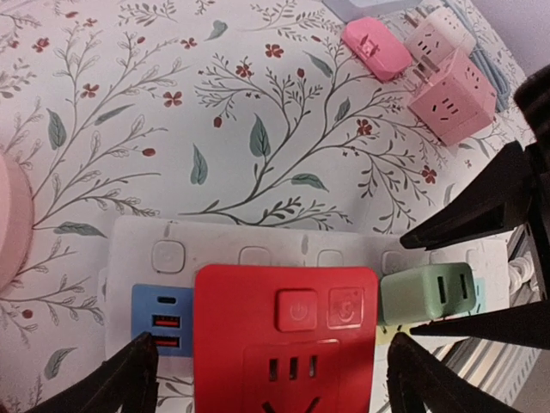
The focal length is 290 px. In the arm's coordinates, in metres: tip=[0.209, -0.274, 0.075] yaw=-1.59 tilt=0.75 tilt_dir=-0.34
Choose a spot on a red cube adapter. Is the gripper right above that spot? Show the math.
Red cube adapter: pixel (284, 340)
Where the gripper would land: (273, 354)
Gap right in the image ≈ -0.002 m
Gap up in the image ≈ 0.009 m
Image right, in the arm's axes = (cos(yaw), sin(yaw)) = (cos(-1.59), sin(-1.59)) = (-0.019, -1.000)
Image up, in the arm's axes = (-sin(yaw), cos(yaw)) = (1.000, -0.019)
Move = gap right × image right + gap up × image up = -0.002 × (-0.019, -1.000) + 0.009 × (1.000, -0.019) = (0.009, 0.002) m
Goal = tip + move = (0.209, -0.274) + (0.009, 0.002) = (0.218, -0.272) m
Length of the move = √(0.009² + 0.002²) = 0.009 m
Lined up (within 0.02 m)? 0.009 < 0.02, so yes
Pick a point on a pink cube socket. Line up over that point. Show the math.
Pink cube socket: pixel (455, 103)
Where the gripper would land: (273, 354)
Gap right in the image ≈ 0.168 m
Gap up in the image ≈ 0.161 m
Image right, in the arm's axes = (cos(yaw), sin(yaw)) = (cos(-1.59), sin(-1.59)) = (-0.019, -1.000)
Image up, in the arm's axes = (-sin(yaw), cos(yaw)) = (1.000, -0.019)
Move = gap right × image right + gap up × image up = 0.168 × (-0.019, -1.000) + 0.161 × (1.000, -0.019) = (0.158, -0.171) m
Goal = tip + move = (0.209, -0.274) + (0.158, -0.171) = (0.367, -0.445) m
Length of the move = √(0.158² + (-0.171)²) = 0.233 m
Lined up before the move (within 0.02 m)? 0.233 ≥ 0.02, so no
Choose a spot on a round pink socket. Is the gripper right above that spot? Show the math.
Round pink socket: pixel (15, 200)
Where the gripper would land: (273, 354)
Gap right in the image ≈ -0.148 m
Gap up in the image ≈ 0.064 m
Image right, in the arm's axes = (cos(yaw), sin(yaw)) = (cos(-1.59), sin(-1.59)) = (-0.019, -1.000)
Image up, in the arm's axes = (-sin(yaw), cos(yaw)) = (1.000, -0.019)
Move = gap right × image right + gap up × image up = -0.148 × (-0.019, -1.000) + 0.064 × (1.000, -0.019) = (0.067, 0.147) m
Goal = tip + move = (0.209, -0.274) + (0.067, 0.147) = (0.276, -0.127) m
Length of the move = √(0.067² + 0.147²) = 0.162 m
Lined up (within 0.02 m)? 0.162 ≥ 0.02, so no
